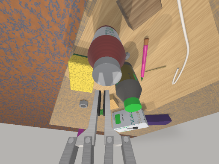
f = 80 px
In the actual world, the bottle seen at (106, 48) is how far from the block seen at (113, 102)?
~25.2 centimeters
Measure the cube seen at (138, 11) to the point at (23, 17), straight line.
~136.1 centimeters
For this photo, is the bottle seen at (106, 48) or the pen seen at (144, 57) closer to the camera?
The bottle
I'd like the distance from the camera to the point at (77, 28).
~93.2 centimeters
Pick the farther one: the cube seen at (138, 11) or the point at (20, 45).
The point at (20, 45)
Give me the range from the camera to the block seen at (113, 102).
~30.6 centimeters
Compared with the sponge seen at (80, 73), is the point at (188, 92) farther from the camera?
Yes
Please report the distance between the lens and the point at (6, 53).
~110.5 centimeters
